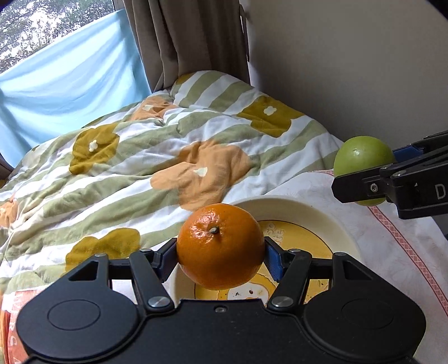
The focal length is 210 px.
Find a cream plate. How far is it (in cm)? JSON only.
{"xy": [322, 221], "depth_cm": 22.1}
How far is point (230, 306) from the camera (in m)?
0.062
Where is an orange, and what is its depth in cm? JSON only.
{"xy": [220, 246], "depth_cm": 11.5}
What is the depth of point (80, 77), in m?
0.901
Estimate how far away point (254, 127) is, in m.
0.719
